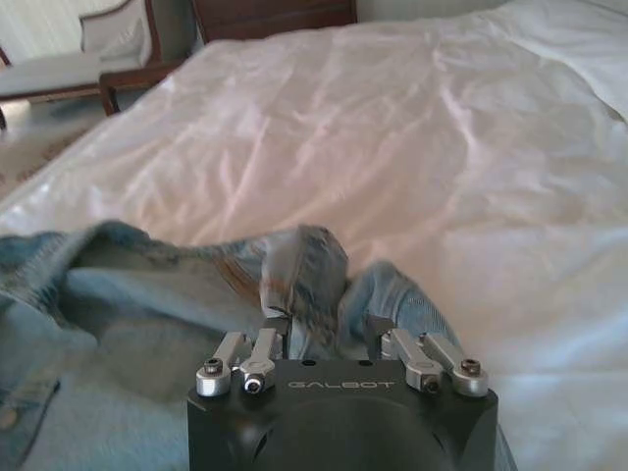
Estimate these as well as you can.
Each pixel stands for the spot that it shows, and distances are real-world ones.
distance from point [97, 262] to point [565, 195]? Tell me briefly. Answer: My estimate is 58.3 cm.
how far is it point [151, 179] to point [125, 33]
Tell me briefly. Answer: Straight line: 267.2 cm.
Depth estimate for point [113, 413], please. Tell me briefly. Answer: Roughly 31.9 cm.
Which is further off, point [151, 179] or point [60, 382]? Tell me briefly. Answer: Point [151, 179], I'd say.
